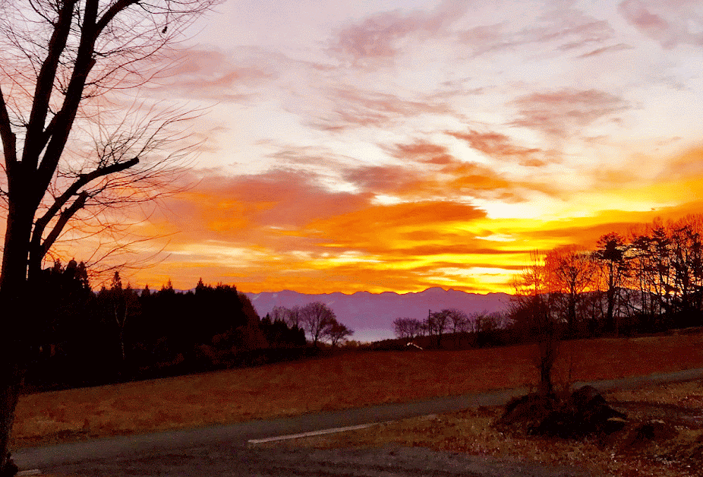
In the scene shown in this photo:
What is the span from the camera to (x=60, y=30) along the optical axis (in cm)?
969

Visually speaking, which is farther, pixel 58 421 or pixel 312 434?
pixel 58 421

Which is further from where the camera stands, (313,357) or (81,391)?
(313,357)

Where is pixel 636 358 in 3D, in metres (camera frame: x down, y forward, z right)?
(6.90, 33.20, 16.42)

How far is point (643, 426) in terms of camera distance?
39.7ft

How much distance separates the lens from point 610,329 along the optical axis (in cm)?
5091

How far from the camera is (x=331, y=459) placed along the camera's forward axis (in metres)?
13.3

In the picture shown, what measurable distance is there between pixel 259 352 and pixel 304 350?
9.63 ft

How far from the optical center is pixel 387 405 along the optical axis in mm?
21094

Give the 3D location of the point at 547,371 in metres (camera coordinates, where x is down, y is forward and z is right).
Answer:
(3.58, 15.73, 5.31)

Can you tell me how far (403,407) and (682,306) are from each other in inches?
1749

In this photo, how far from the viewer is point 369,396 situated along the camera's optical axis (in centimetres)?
2356

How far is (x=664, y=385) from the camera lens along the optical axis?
21.3 metres

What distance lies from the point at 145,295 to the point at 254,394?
111ft

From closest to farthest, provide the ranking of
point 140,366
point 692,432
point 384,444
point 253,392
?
point 692,432
point 384,444
point 253,392
point 140,366

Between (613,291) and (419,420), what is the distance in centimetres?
4422

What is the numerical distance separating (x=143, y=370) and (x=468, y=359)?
20.6 m

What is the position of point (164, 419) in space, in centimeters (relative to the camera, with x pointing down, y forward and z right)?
(627, 2107, -643)

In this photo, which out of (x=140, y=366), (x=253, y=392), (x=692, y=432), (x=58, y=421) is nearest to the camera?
(x=692, y=432)

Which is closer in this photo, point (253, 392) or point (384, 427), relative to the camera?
point (384, 427)

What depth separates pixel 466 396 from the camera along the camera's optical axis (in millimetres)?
22048

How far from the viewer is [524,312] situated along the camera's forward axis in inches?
633

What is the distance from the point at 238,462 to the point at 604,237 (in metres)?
51.2
